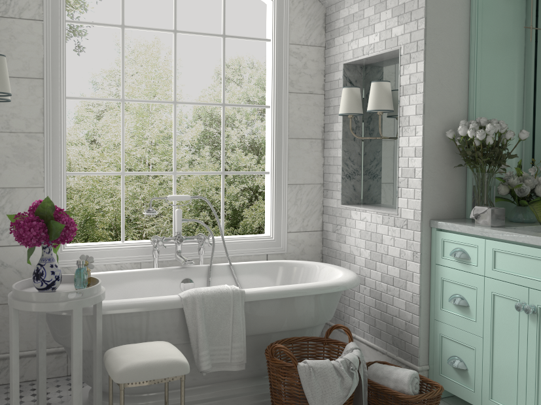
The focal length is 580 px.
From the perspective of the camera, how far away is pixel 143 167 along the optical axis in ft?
30.3

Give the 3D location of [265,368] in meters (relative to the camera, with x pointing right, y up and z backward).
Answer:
(-0.03, -1.02, -3.62)

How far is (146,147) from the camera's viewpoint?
363 inches

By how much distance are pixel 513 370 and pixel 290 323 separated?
4.08ft

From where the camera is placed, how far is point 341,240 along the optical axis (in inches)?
179

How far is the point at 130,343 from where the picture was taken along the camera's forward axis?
3162mm

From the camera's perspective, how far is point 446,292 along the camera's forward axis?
11.9ft

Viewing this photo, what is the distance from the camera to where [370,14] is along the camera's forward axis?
13.4 feet

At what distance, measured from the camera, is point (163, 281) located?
3.95 metres

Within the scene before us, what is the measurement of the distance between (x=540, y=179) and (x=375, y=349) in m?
1.61

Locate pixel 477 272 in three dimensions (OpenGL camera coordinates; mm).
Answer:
(1181, -399, -3373)

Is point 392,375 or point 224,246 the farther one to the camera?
point 224,246

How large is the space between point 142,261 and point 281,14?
7.15 ft

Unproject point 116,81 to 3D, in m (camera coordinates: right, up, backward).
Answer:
(-2.41, 1.89, -8.93)

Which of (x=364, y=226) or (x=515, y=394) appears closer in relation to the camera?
(x=515, y=394)

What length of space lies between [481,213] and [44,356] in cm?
253

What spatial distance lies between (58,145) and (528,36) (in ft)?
10.5

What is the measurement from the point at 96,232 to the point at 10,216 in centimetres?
642

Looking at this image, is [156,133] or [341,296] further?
[156,133]

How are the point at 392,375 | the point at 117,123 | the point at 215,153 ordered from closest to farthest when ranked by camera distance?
the point at 392,375 → the point at 117,123 → the point at 215,153

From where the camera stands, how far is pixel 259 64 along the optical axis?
9.93m

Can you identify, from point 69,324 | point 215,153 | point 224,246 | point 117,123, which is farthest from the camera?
point 215,153

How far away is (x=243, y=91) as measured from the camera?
9839mm
